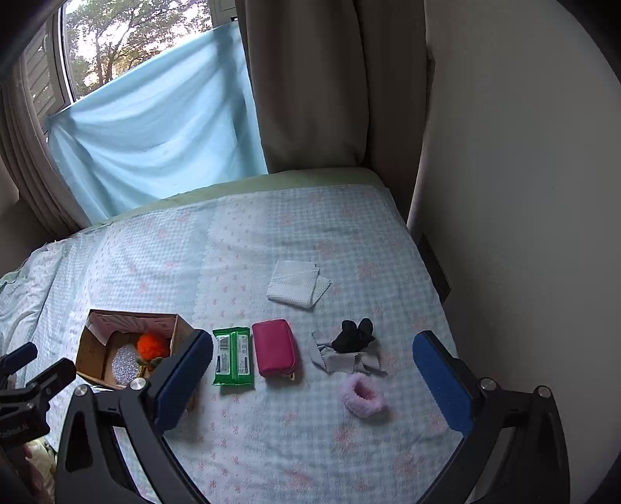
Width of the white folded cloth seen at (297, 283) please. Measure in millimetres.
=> 125 mm
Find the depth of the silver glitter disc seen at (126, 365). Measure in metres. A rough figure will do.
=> 0.39 m
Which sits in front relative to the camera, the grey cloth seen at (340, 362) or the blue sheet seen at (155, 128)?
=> The grey cloth
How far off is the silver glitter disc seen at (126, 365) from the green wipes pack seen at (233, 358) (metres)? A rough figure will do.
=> 0.29 m
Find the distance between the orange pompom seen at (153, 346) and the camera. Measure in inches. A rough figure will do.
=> 15 in
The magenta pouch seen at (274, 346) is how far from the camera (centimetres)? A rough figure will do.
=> 40 cm
